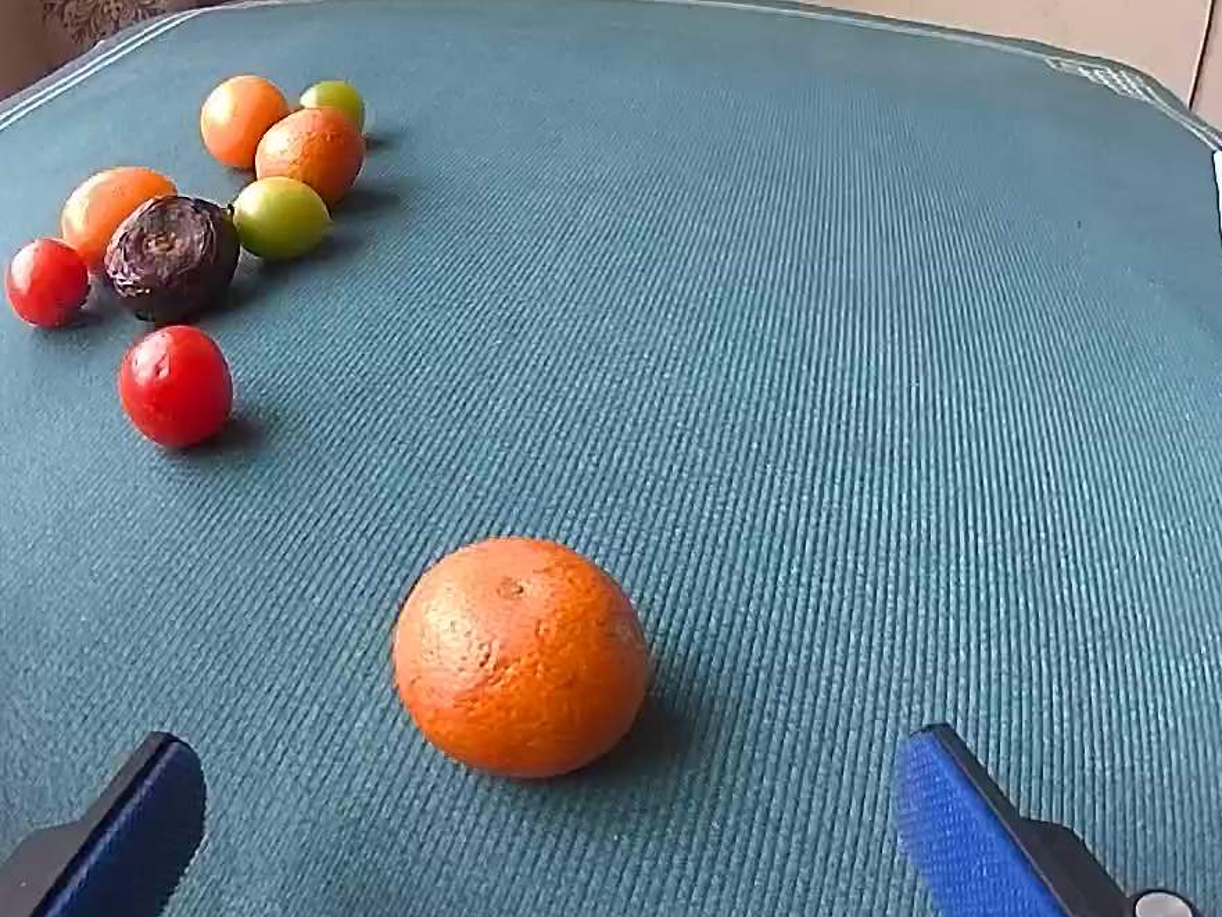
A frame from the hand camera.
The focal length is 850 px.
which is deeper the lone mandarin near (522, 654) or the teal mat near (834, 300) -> The teal mat
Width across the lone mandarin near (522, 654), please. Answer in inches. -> ~1.5in
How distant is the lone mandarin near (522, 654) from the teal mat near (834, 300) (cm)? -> ~16.7cm
